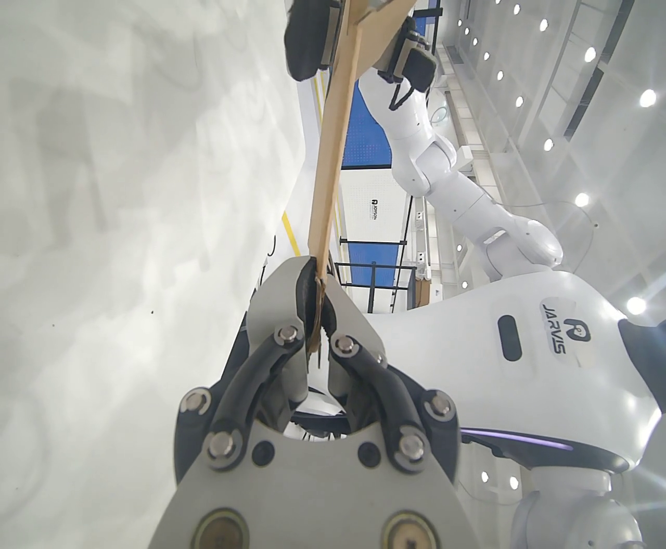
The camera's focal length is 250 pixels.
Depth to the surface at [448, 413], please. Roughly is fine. It's 7 cm away.
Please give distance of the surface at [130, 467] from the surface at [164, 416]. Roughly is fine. Around 5 cm.
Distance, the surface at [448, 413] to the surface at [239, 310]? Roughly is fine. About 36 cm apart.
